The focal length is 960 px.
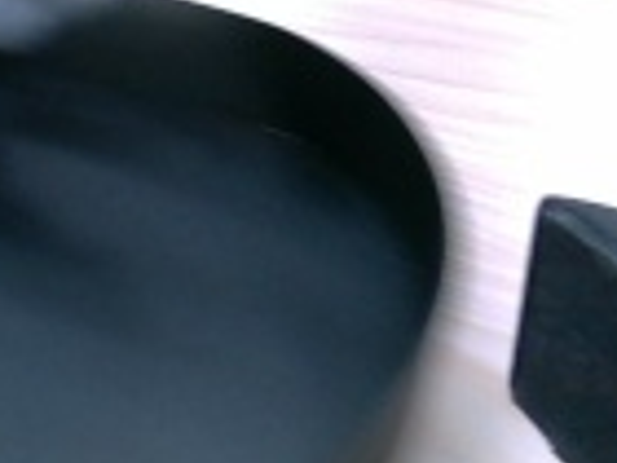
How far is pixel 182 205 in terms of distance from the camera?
22.8 cm

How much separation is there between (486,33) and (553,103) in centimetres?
3.9

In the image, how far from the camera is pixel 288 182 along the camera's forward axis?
0.774 ft

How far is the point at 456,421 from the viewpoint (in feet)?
0.641

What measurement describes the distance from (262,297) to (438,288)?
3.9 cm

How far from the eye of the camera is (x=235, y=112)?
0.818 feet

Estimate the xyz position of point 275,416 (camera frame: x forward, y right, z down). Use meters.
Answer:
(0.185, -0.007, 0.035)

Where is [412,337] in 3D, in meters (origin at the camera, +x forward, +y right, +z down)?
(0.202, 0.019, 0.021)

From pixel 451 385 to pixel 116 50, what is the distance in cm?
12.3

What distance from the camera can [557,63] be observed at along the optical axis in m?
0.297

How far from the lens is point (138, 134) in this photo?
24.8 centimetres

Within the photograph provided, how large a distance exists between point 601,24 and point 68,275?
19.0 cm

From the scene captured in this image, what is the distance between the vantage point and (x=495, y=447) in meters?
0.192

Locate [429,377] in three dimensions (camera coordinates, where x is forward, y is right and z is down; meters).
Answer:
(0.203, 0.022, 0.029)

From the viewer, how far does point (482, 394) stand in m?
0.201

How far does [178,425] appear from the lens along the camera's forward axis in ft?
0.596

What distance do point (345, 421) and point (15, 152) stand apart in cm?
11.1
